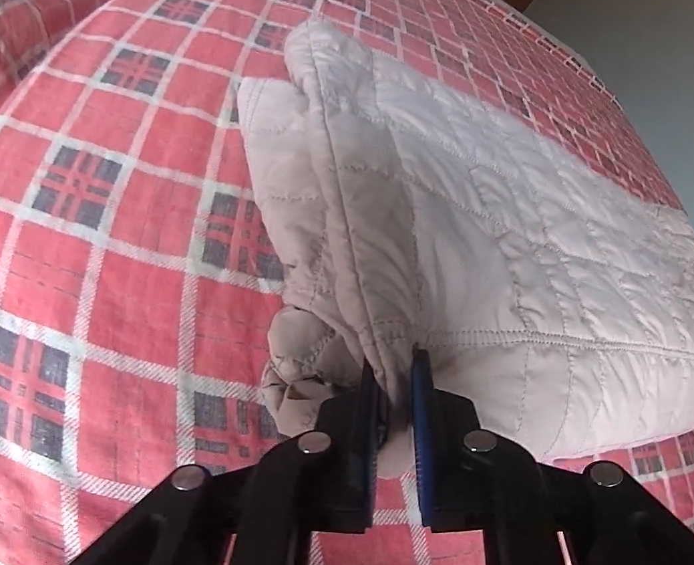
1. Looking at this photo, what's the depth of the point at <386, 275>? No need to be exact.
Close to 14 centimeters.
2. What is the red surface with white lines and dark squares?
It is a plaid cloth spread out beneath the other things in view.
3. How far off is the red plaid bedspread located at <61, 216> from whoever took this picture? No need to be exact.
The red plaid bedspread located at <61, 216> sits about 16 centimeters away.
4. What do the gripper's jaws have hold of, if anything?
A fold of pale quilted fabric
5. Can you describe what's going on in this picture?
A black two-jawed gripper reaches in from the bottom of the view and pinches a pale, quilted piece of fabric. The fabric lies partly bunched up on a red checked cloth with white lines and dark squares. A plain greyish area shows in the top right corner.
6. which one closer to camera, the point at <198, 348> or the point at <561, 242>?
The point at <198, 348> is in front.
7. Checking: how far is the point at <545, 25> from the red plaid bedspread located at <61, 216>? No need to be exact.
About 266 centimeters, straight-line.
